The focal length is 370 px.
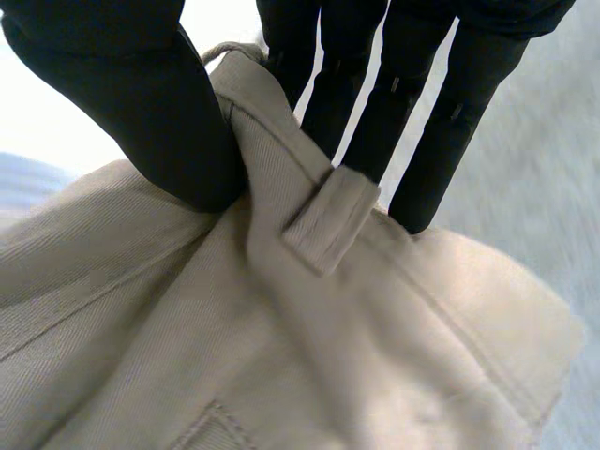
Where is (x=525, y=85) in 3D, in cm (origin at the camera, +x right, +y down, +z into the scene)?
(32.9, -19.6, 52.7)

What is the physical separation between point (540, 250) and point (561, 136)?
6.19 inches

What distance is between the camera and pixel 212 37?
2.463ft

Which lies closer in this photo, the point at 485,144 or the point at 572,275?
the point at 572,275

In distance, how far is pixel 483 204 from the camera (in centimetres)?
53.4

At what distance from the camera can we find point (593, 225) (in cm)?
45.7

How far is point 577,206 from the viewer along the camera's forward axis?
46.9 centimetres

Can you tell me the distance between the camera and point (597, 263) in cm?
44.9

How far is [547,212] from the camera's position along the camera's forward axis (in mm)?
486

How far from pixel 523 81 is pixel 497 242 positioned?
238mm

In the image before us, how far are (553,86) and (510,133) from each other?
80 mm

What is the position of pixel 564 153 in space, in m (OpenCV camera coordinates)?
(0.357, -0.091, 0.487)

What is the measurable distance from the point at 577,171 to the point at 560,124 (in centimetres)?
6.9

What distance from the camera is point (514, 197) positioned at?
512 mm

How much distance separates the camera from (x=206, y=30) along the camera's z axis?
0.74 metres

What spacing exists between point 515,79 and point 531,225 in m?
0.22

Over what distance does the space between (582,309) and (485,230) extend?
14.8 centimetres

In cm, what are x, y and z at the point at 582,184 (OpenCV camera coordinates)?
(36.7, -4.9, 47.0)

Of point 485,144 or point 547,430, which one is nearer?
point 547,430

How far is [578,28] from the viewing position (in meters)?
0.50
